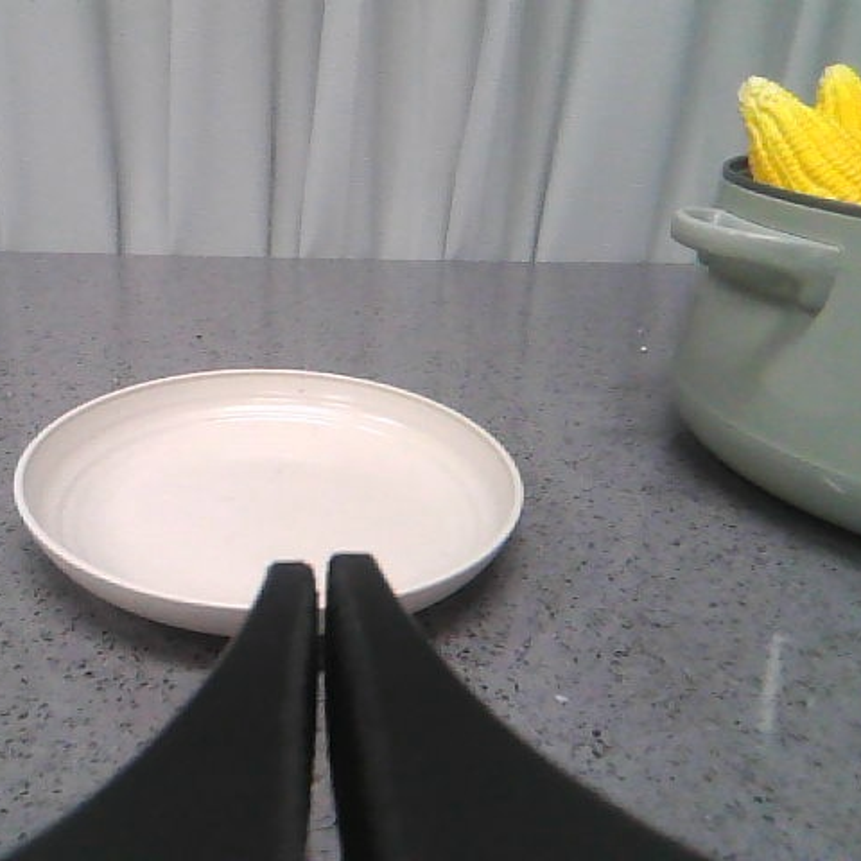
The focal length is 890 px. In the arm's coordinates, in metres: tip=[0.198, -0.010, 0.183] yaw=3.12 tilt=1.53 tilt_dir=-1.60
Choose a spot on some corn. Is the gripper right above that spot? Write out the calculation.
Corn: pixel (804, 153)
Going straight down, the gripper lands: below the picture
Gap right in the picture ≈ 0.213 m
Gap up in the picture ≈ 0.292 m
Picture right, in the arm's axes = (cos(yaw), sin(yaw)) = (cos(3.12), sin(3.12)) = (-1.000, 0.022)
Picture up, in the arm's axes = (-sin(yaw), cos(yaw)) = (-0.022, -1.000)
Move = gap right × picture right + gap up × picture up = 0.213 × (-1.000, 0.022) + 0.292 × (-0.022, -1.000) = (-0.219, -0.287) m
Target = tip + move = (0.198, -0.010) + (-0.219, -0.287) = (-0.021, -0.297) m
Length of the move = √((-0.219)² + (-0.287)²) = 0.361 m
Lined up (within 0.02 m)? 0.361 ≥ 0.02, so no
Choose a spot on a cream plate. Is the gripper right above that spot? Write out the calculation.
Cream plate: pixel (174, 485)
Going straight down, the gripper lands: below the picture
Gap right in the picture ≈ -0.050 m
Gap up in the picture ≈ 0.235 m
Picture right, in the arm's axes = (cos(yaw), sin(yaw)) = (cos(3.12), sin(3.12)) = (-1.000, 0.022)
Picture up, in the arm's axes = (-sin(yaw), cos(yaw)) = (-0.022, -1.000)
Move = gap right × picture right + gap up × picture up = -0.050 × (-1.000, 0.022) + 0.235 × (-0.022, -1.000) = (0.045, -0.236) m
Target = tip + move = (0.198, -0.010) + (0.045, -0.236) = (0.243, -0.246) m
Length of the move = √(0.045² + (-0.236)²) = 0.240 m
Lined up (within 0.02 m)? 0.240 ≥ 0.02, so no
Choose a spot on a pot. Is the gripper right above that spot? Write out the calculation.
Pot: pixel (791, 359)
Going straight down, the gripper lands: below the picture
Gap right in the picture ≈ 0.196 m
Gap up in the picture ≈ 0.230 m
Picture right, in the arm's axes = (cos(yaw), sin(yaw)) = (cos(3.12), sin(3.12)) = (-1.000, 0.022)
Picture up, in the arm's axes = (-sin(yaw), cos(yaw)) = (-0.022, -1.000)
Move = gap right × picture right + gap up × picture up = 0.196 × (-1.000, 0.022) + 0.230 × (-0.022, -1.000) = (-0.201, -0.226) m
Target = tip + move = (0.198, -0.010) + (-0.201, -0.226) = (-0.003, -0.236) m
Length of the move = √((-0.201)² + (-0.226)²) = 0.302 m
Lined up (within 0.02 m)? 0.302 ≥ 0.02, so no
